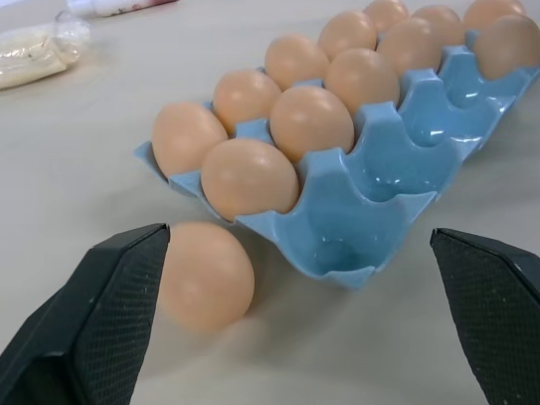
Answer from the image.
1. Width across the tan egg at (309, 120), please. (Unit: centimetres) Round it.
4
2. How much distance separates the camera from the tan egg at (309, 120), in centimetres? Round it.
18
